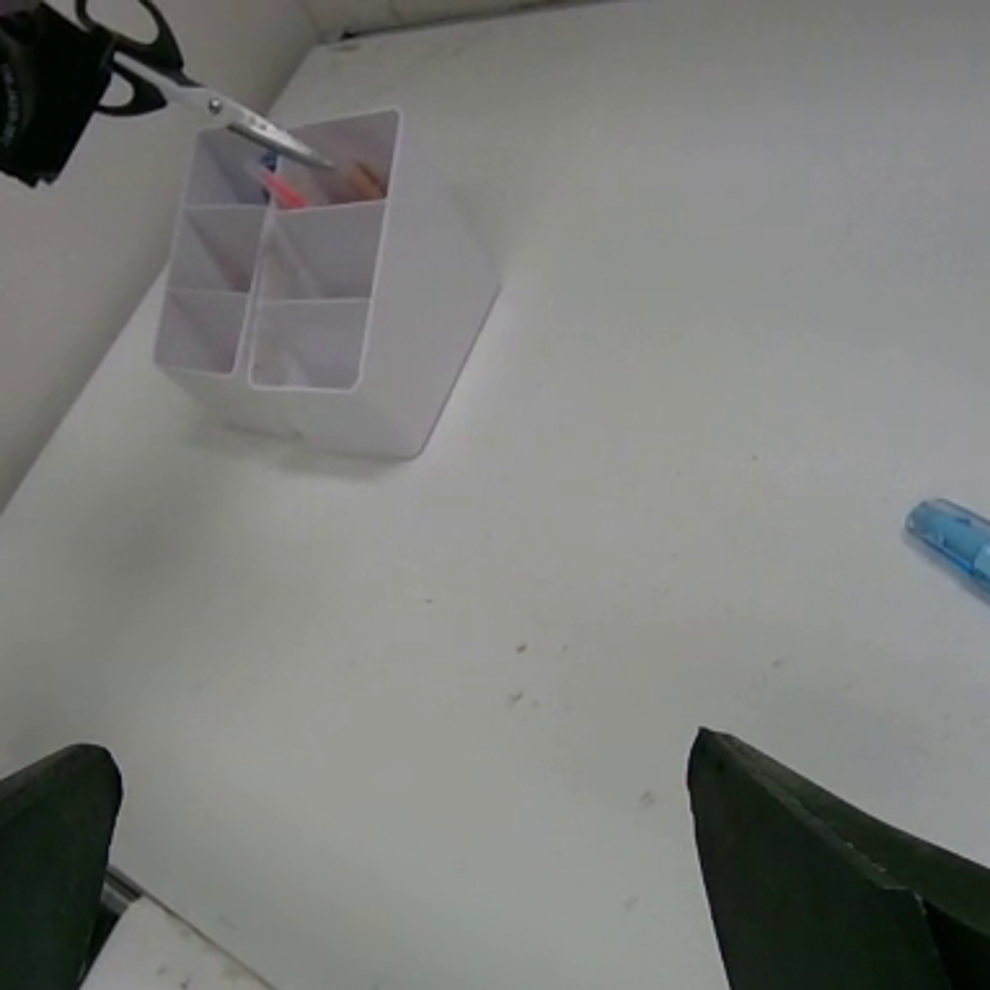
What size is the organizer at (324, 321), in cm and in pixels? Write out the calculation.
Physical span ~ 19.0 cm
Opposite edges: (296, 434), (370, 114)
Span in pixels = sqrt((370 - 296)**2 + (434 - 114)**2) = 328 px
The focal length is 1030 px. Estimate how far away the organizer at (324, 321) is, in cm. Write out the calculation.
Distance = focal length * physical span / span in pixels = 1030 * 19.0 / 328 = 59.7 cm
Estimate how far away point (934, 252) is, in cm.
50.5
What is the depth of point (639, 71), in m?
0.69
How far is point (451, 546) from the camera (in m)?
0.58
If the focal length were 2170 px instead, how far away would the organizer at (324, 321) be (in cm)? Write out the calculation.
Distance = focal length * physical span / span in pixels = 2170 * 19.0 / 328 = 125.7 cm
